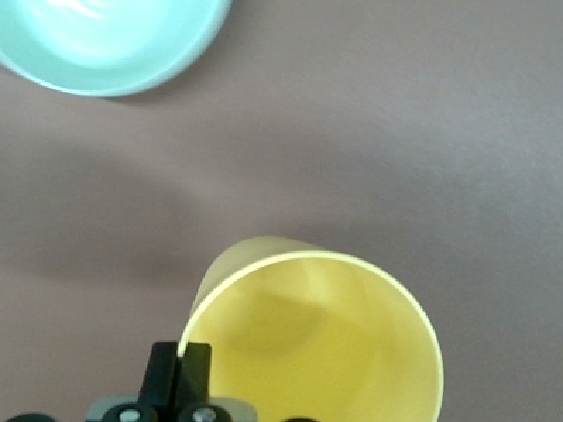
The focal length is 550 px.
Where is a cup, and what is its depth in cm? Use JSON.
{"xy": [315, 333], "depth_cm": 23.5}
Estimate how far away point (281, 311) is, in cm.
24.3
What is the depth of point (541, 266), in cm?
32.2
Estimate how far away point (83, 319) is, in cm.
30.6
